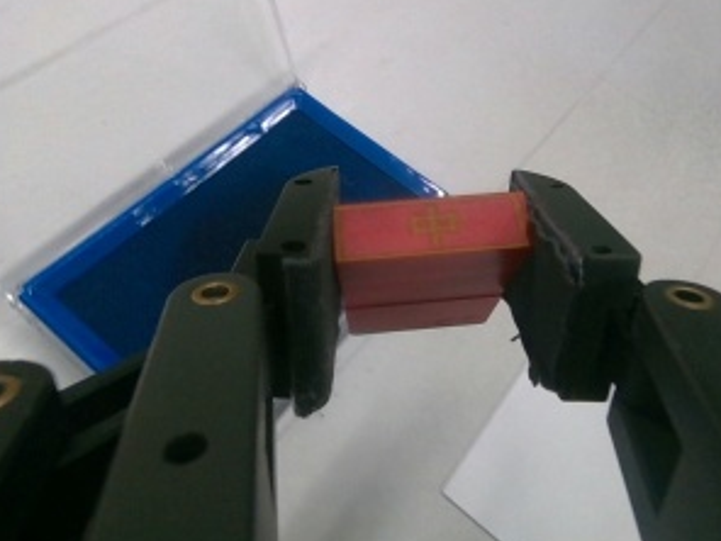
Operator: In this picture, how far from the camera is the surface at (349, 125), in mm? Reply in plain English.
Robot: The surface at (349, 125) sits 222 mm from the camera.
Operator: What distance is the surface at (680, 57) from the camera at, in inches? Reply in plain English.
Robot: The surface at (680, 57) sits 12 in from the camera.
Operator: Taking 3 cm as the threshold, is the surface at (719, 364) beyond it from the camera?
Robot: Yes
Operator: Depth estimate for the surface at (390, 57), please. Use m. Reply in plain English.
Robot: The estimated depth of the surface at (390, 57) from the camera is 0.27 m.
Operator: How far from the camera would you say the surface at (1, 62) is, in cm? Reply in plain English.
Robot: Measured from the camera, the surface at (1, 62) is 24 cm away.
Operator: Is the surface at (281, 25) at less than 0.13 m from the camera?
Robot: No
